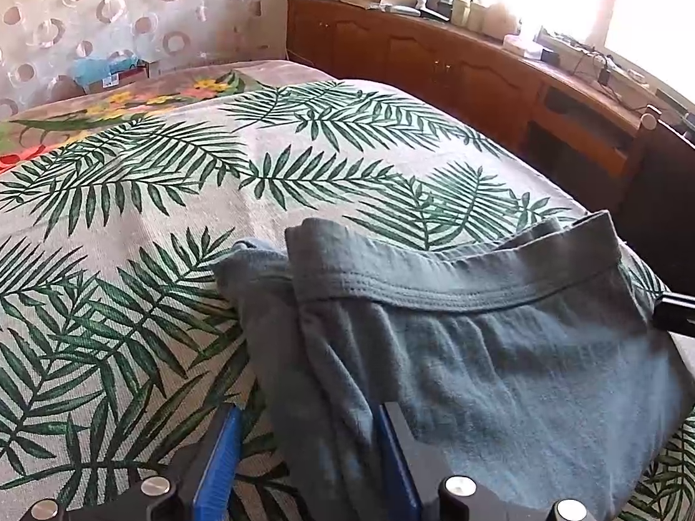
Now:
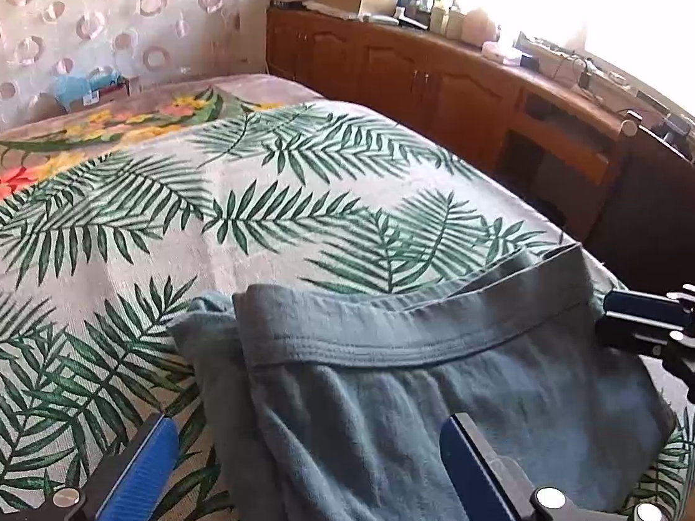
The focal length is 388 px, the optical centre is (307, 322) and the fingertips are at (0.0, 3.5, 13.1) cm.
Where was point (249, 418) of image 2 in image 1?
[299, 352]
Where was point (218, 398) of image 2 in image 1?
[264, 333]
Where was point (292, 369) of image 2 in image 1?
[346, 304]
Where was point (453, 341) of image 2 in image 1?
[494, 293]
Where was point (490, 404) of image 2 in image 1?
[531, 355]
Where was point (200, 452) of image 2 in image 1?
[239, 393]
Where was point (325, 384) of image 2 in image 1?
[377, 322]
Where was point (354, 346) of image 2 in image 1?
[403, 287]
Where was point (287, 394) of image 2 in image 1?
[341, 328]
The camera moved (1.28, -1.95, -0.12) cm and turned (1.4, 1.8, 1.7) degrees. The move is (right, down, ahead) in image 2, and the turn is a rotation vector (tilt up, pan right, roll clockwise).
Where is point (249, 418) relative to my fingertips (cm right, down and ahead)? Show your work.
Same point in image 1: (299, 352)
Lens distortion: small
Without the rotation = (299, 352) rotated by (-1.4, -1.8, -1.7) degrees = (288, 362)
Shift in y = 362 − 418 = -56 px
Pixels from centre = 362 − 322 = 40 px
Depth = (focal length × move down − pixels from centre × move ahead) / shift = (388 × (-1.95) − 40 × (-0.12)) / (-56) = (-756.6 − (-4.8)) / (-56) = -751.8 / (-56) = 13.4 cm
Right of the camera = (x − centre x) × depth / focal length = (249 − 307) × 13.4 / 388 = -2.0 cm
Down from the camera = (y − centre y) × depth / focal length = (418 − 322) × 13.4 / 388 = 3.3 cm
From the fingertips = (right, down, depth) − fingertips = (-2.0, 3.3, 13.4) − (0.0, 3.5, 13.1) = (-2.0, -0.2, 0.3) cm
Between the fingers? maybe
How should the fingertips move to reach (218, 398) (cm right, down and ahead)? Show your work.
Same point in image 1: (264, 333)
Lens distortion: small
Without the rotation = (264, 333) rotated by (-1.4, -1.8, -1.7) degrees = (252, 344)
Shift in y = 344 − 398 = -54 px
Pixels from centre = 344 − 322 = 22 px
Depth = (focal length × move down − pixels from centre × move ahead) / shift = (388 × (-1.95) − 22 × (-0.12)) / (-54) = (-756.6 − (-2.64)) / (-54) = -753.96 / (-54) = 14.0 cm
Right of the camera = (x − centre x) × depth / focal length = (218 − 307) × 14.0 / 388 = -3.2 cm
Down from the camera = (y − centre y) × depth / focal length = (398 − 322) × 14.0 / 388 = 2.7 cm
From the fingertips = (right, down, depth) − fingertips = (-3.2, 2.7, 14.0) − (0.0, 3.5, 13.1) = (-3.2, -0.8, 0.9) cm
Between the fingers? maybe
